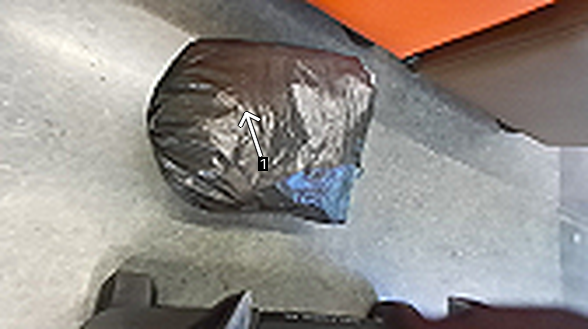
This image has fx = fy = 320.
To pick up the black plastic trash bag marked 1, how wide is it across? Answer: Approx. 0.32 metres.
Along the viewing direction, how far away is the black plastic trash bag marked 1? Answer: Approx. 0.43 metres.
